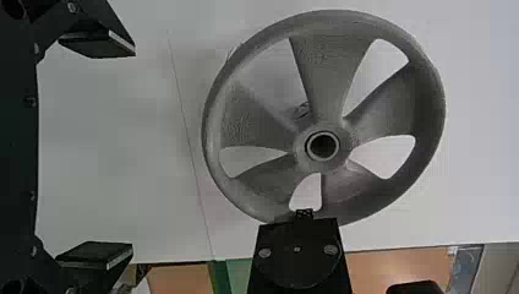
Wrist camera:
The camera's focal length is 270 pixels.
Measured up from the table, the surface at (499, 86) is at 0cm.
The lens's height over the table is 40cm.
